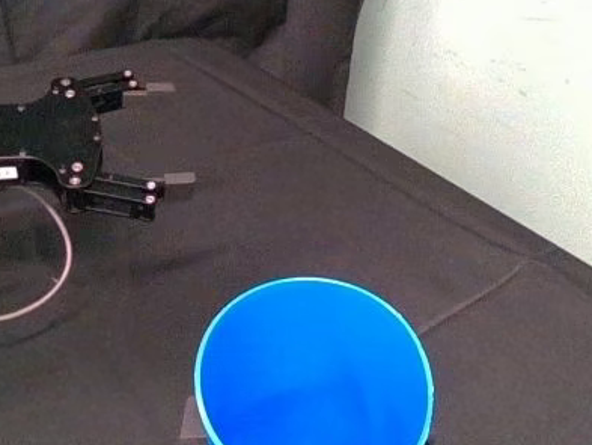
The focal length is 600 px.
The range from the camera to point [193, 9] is 0.819 meters.
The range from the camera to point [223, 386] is 0.175 meters.
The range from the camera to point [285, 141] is 0.617 meters.
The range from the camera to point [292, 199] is 0.531 meters.
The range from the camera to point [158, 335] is 0.388 meters.
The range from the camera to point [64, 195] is 0.334 meters.
